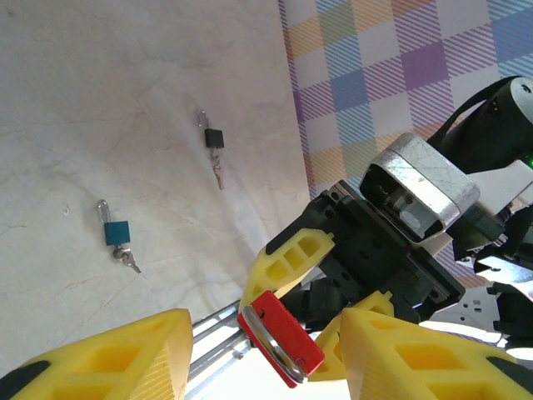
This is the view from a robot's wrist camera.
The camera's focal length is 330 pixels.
<question>If this picture were projected onto a translucent screen, which side would the small teal padlock at pixel (117, 232) be on for someone watching from behind it: right or left?</question>
<answer>Right.</answer>
<question>A horizontal scan of the image sees the small teal padlock at pixel (117, 232) before the small black padlock at pixel (214, 138). At which edge, left or right, does the scan finish?</question>
<answer>Right.</answer>
<question>If the gripper moved sideways into the small black padlock at pixel (214, 138), which side of the gripper, right or left, would trail behind the contact, as the camera sees it?</question>
<answer>Right.</answer>
